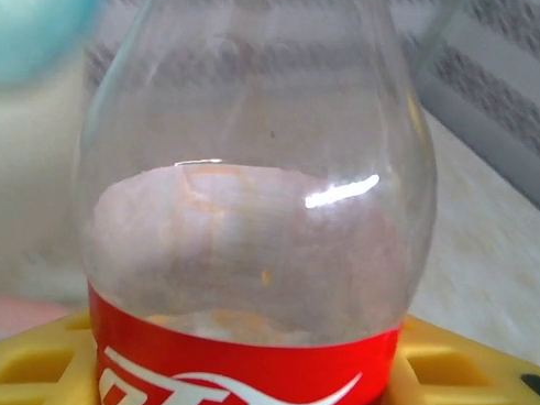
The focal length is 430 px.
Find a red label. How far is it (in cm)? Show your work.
Position in the image: (165, 380)
Endpoints: (97, 359), (380, 397)
Span in pixels = sqrt((380 - 97)^2 + (397 - 359)^2) = 286 px
Physical span ≈ 4.1 cm
Distance from the camera = focal length * physical span / span in pixels = 430 * 4.1 / 286 = 6.2 cm
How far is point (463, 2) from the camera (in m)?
0.823
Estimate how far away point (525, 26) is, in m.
0.746
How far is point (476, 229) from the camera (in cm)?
64.3
